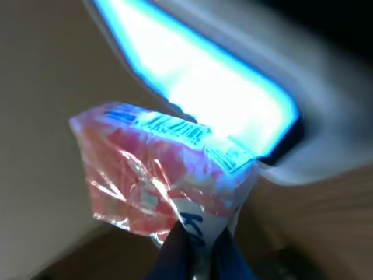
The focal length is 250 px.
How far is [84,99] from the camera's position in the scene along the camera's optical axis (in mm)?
302

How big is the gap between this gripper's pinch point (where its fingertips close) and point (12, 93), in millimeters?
256

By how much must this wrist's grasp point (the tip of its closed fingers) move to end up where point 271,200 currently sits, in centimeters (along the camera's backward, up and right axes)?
(-35.6, -7.5, 15.0)

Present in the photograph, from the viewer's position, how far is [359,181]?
0.167m

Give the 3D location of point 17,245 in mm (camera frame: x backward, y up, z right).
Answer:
(-551, -223, -356)

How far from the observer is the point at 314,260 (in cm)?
40.7

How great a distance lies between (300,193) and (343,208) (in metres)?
0.081

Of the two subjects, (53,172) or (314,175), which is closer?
(314,175)

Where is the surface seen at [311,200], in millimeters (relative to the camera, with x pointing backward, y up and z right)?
(-268, -66, 138)

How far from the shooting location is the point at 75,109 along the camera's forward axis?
30.7cm

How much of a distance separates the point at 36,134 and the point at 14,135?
2.2 centimetres

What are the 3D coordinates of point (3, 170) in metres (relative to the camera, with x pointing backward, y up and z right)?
(-0.343, -0.040, -0.239)

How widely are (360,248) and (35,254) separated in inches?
27.73

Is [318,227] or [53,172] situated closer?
[318,227]

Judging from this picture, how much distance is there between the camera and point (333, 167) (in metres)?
0.188

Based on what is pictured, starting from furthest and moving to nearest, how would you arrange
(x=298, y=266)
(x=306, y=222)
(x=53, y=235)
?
(x=53, y=235) > (x=298, y=266) > (x=306, y=222)

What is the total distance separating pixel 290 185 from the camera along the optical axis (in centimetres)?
30.8

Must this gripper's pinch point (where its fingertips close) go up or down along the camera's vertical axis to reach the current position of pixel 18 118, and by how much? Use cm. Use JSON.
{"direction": "up", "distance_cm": 5.8}

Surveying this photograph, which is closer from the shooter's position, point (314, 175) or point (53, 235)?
point (314, 175)

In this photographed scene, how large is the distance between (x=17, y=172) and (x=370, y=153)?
402mm

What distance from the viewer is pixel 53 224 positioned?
1.810 ft

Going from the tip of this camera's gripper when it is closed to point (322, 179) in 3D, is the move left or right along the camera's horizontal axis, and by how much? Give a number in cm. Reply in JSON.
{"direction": "right", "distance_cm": 11.6}

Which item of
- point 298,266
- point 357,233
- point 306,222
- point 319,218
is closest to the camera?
point 357,233

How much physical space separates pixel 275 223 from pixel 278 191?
7.95 inches

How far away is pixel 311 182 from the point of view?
243mm

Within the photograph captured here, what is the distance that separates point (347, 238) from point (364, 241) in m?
0.031

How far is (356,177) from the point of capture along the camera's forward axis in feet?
0.547
